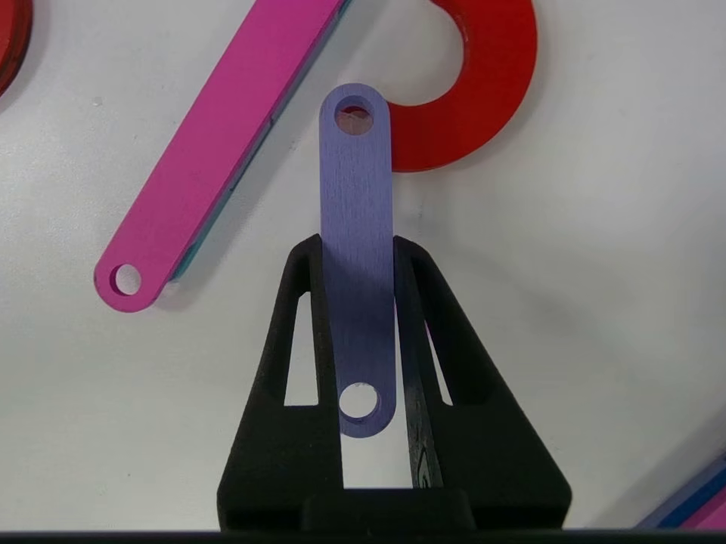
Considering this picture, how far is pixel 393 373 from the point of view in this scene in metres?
0.124

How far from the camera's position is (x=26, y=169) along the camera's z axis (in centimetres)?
14.6

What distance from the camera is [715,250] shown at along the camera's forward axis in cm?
15.2

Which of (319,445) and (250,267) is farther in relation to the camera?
(250,267)

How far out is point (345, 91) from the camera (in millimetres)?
120

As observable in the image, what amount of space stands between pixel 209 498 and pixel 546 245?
134mm

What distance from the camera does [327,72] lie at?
14.5cm

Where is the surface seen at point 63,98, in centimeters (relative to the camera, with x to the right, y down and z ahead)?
(-9.4, -5.5, 14.4)

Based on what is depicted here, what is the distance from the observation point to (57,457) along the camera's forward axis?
0.507 feet

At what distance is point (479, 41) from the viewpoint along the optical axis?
141 mm

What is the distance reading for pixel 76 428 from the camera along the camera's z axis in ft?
0.505

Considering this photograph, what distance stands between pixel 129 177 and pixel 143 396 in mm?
70

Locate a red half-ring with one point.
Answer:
[477,98]

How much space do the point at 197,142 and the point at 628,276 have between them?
13.2 centimetres

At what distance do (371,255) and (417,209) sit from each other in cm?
3.4

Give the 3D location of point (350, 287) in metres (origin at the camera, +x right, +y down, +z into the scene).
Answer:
(-0.003, 0.004, 0.122)

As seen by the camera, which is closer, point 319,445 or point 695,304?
point 319,445

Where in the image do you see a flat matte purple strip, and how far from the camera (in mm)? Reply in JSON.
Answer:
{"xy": [357, 226], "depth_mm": 121}

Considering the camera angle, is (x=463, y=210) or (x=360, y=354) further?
(x=463, y=210)
